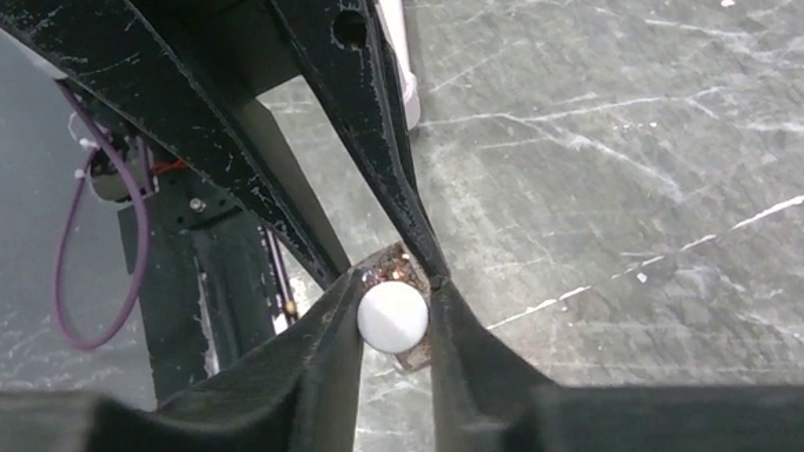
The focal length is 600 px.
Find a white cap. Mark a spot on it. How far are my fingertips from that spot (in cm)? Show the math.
Where the fingertips would meet: at (393, 285), depth ≈ 14.9 cm
White cap: at (391, 308), depth ≈ 13.6 cm
Forward = object depth − fingertip depth = 13.6 − 14.9 = -1.3 cm
Right of the fingertips ≈ 0.0 cm
Down from the fingertips ≈ 0.4 cm
Distance = √(forward² + right² + down²) = √((-1.3)² + 0.0² + 0.4²) = 1.4 cm
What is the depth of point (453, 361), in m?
0.090
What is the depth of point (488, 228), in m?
0.476
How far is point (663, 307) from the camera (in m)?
0.428
